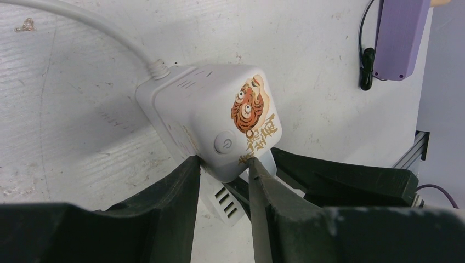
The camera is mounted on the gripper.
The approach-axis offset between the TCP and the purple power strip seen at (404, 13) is 0.269 meters.
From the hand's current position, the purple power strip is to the right.
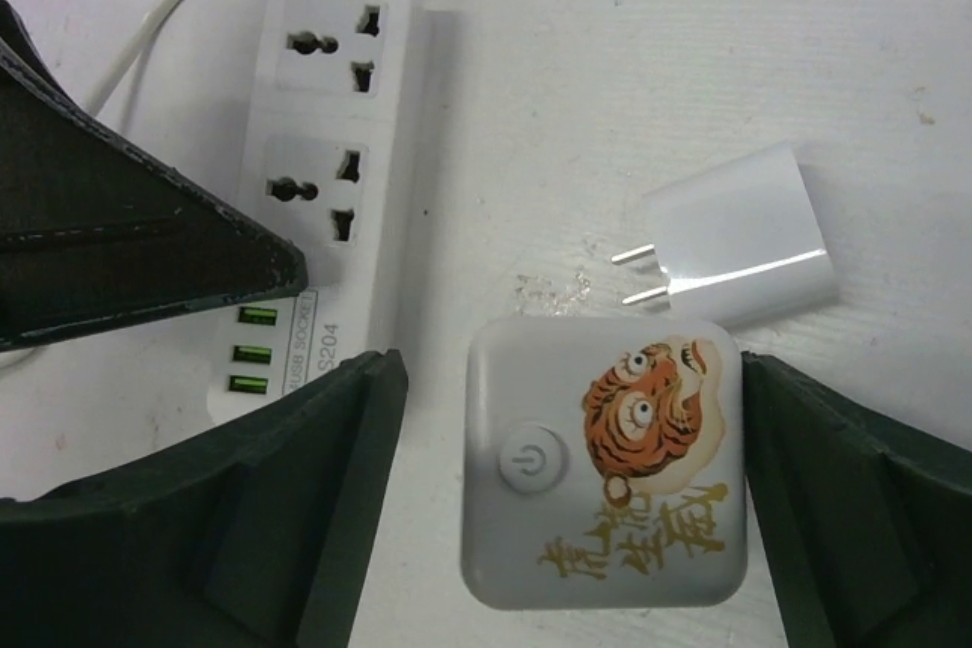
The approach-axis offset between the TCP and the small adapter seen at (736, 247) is 0.033 meters.
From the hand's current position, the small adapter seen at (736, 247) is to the right.
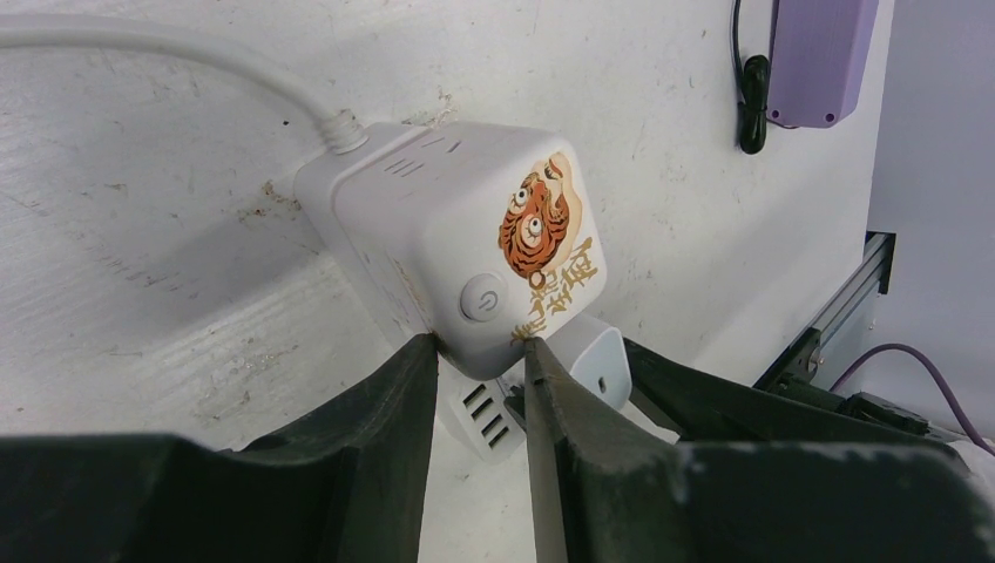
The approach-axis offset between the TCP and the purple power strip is 0.259 meters.
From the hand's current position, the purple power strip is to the right.
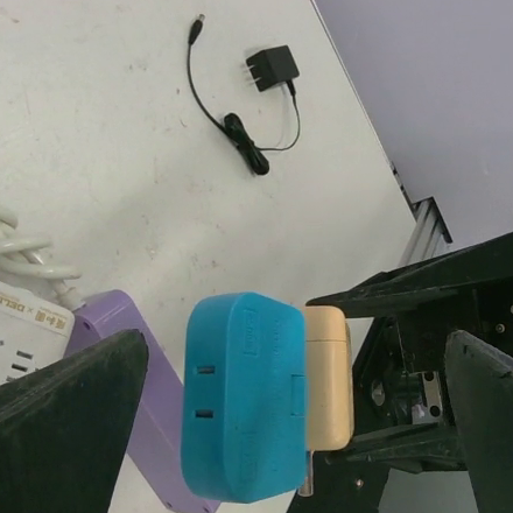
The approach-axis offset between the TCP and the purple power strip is 0.083 meters.
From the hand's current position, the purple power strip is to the left.
